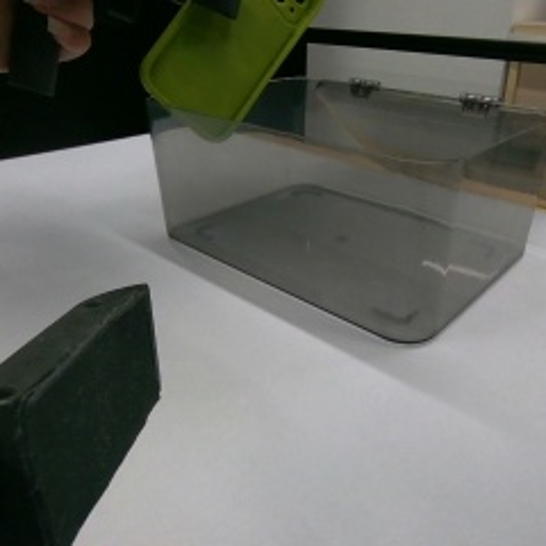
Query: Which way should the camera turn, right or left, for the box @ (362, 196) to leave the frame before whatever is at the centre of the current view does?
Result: left
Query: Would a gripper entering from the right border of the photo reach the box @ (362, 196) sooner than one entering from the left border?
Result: yes
